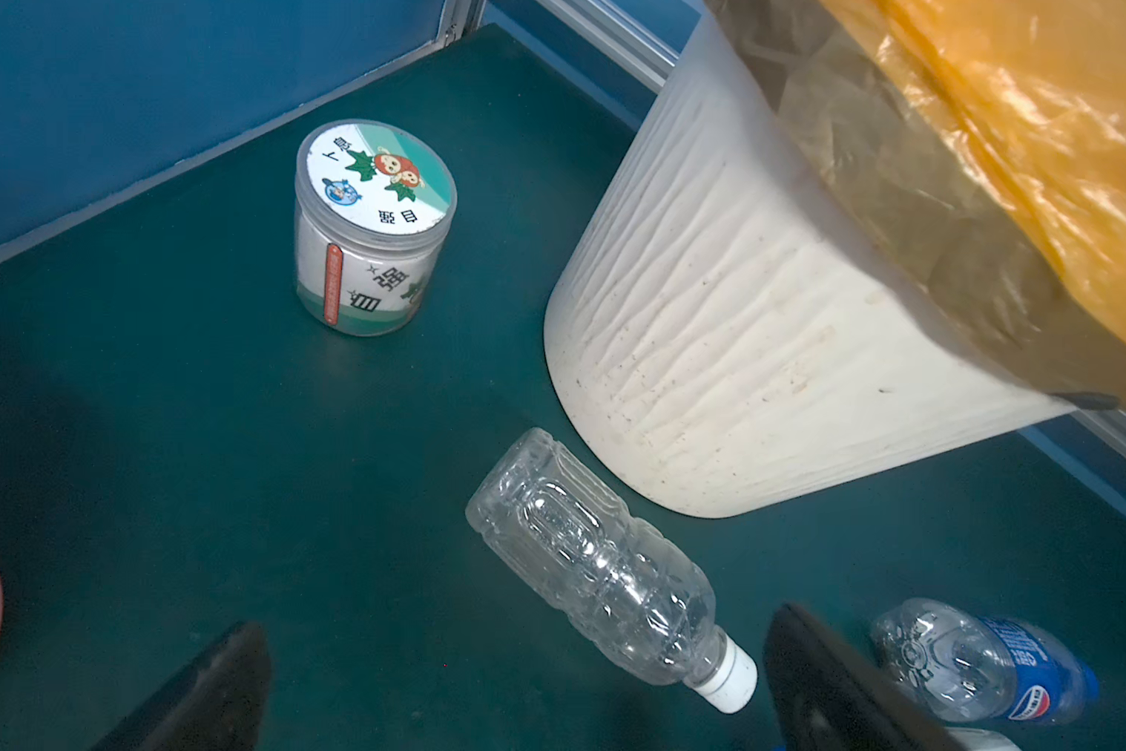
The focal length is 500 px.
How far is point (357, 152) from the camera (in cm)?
25.7
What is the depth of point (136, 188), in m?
0.329
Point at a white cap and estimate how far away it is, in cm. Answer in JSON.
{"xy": [728, 687], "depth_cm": 23.8}
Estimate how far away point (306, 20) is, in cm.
38.3
